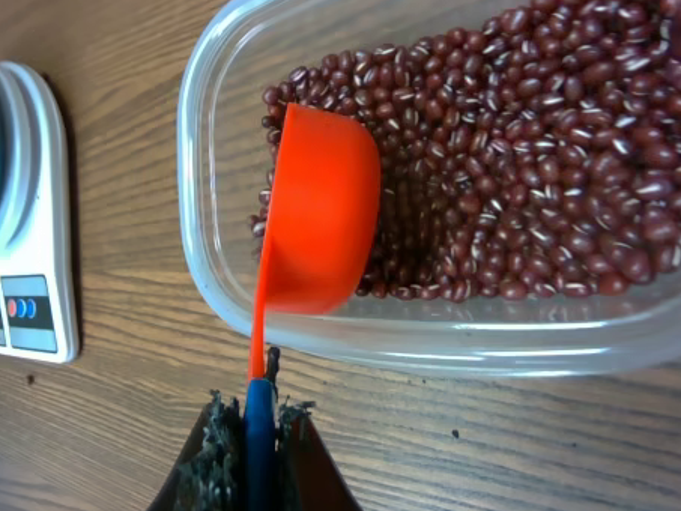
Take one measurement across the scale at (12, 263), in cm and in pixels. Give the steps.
Physical span ≈ 21.3 cm
Edges: (1, 62), (20, 356)
Span in pixels = sqrt((20 - 1)^2 + (356 - 62)^2) = 295 px
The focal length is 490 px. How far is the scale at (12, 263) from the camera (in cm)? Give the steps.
Depth = focal length * physical span / span in pixels = 490 * 21.3 / 295 = 35.4 cm
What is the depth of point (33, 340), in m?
0.349
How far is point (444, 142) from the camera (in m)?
0.175
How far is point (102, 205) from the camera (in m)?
0.326
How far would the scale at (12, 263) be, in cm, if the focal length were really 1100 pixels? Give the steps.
Depth = focal length * physical span / span in pixels = 1100 * 21.3 / 295 = 79.4 cm
